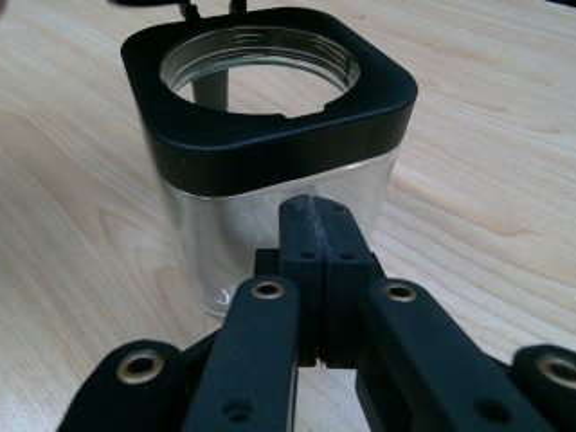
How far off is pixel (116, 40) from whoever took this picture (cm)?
around 30.7 cm
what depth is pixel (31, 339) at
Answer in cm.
around 13.7 cm
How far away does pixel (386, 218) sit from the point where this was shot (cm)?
around 18.2 cm
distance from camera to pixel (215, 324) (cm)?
around 14.3 cm
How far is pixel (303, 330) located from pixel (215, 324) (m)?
around 0.071 m
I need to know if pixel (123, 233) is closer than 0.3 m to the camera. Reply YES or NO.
YES
